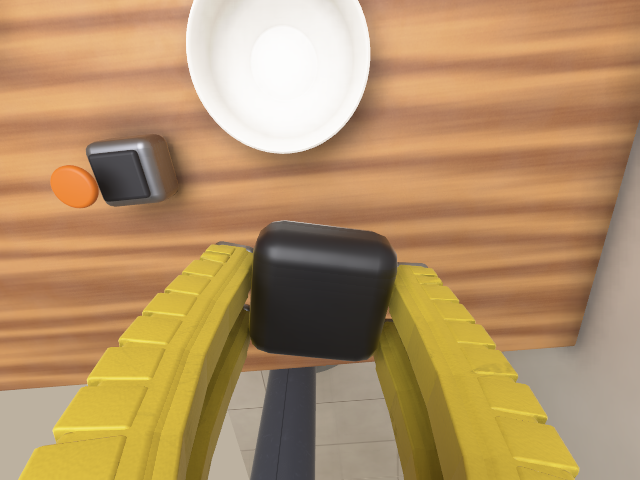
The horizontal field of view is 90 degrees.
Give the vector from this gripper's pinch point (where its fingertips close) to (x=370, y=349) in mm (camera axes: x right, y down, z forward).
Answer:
(22, 17, -14)

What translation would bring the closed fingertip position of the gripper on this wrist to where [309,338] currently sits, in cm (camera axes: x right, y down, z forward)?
(-0.3, 1.1, -1.8)

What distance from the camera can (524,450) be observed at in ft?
0.21

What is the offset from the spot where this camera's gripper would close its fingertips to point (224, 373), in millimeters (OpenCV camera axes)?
(-32, 19, -32)

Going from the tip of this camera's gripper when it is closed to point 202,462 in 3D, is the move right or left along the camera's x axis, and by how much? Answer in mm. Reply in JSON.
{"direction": "left", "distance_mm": 30}

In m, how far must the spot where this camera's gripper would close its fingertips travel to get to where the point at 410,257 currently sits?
0.26

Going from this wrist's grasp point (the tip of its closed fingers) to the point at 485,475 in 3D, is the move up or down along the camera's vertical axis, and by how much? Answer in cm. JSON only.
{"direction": "down", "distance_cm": 1.7}

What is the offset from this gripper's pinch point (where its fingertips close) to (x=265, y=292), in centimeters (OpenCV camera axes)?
(-1.9, -0.8, -2.5)

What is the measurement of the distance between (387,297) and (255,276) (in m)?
0.05

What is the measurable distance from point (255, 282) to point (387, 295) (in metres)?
0.05

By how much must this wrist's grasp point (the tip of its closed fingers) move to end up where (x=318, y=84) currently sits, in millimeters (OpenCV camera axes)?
(0, -171, 153)

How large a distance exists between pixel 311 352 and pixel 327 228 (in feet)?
0.17

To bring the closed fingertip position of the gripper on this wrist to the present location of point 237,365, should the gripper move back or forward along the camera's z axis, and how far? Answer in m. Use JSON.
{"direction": "back", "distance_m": 0.023}

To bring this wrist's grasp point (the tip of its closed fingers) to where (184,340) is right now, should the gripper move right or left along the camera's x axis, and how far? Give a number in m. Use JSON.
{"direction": "left", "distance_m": 0.033}

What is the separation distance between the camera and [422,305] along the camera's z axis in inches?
4.38

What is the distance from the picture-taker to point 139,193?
29.5 cm

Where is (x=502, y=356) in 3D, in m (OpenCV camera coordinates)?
(0.051, 0.033, 0.090)

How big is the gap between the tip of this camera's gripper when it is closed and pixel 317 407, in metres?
1.56

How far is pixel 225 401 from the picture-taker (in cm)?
10.8

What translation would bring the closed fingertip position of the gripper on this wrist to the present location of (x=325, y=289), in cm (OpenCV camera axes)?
(0.3, -1.0, -2.7)
